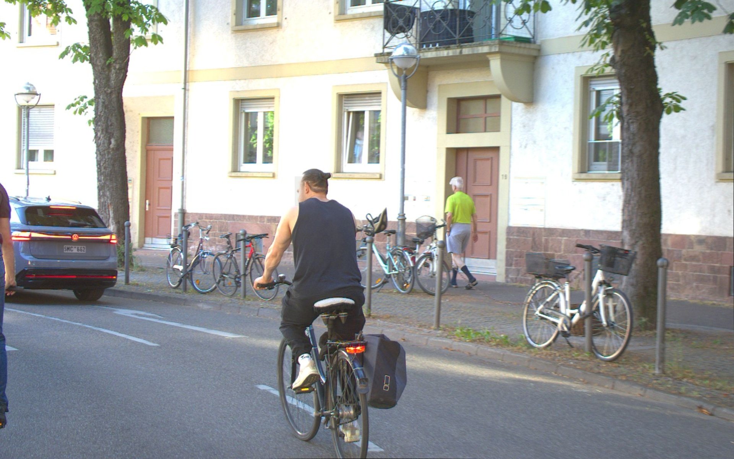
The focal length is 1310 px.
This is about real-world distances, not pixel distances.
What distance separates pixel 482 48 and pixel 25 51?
47.1 ft

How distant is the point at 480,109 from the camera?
930 inches

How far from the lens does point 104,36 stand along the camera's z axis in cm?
2442

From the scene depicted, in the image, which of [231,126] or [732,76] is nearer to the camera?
[732,76]

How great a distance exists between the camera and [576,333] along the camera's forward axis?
1294 cm

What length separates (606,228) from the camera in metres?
20.5

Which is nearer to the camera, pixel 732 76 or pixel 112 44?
pixel 732 76

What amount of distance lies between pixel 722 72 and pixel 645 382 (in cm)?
831

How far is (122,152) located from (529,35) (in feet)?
26.2

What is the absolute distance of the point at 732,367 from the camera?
40.2 ft

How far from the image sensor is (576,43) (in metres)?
21.0

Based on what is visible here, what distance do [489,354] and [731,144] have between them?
6.40 m

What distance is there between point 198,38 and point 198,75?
81 centimetres

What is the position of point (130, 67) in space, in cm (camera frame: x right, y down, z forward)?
(-434, -291, 2433)

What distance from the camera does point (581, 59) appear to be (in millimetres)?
20907

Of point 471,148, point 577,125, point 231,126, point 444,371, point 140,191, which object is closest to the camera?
point 444,371

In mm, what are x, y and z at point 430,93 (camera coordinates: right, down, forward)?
(1177, -2331, 23494)

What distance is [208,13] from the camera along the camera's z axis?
28261mm

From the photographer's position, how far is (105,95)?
3019 cm

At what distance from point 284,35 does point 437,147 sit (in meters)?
4.95

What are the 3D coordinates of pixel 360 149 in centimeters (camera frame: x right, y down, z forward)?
(-8, -146, 2559)

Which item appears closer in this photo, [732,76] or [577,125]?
[732,76]

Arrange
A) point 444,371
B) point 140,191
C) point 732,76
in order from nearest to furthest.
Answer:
point 444,371 < point 732,76 < point 140,191
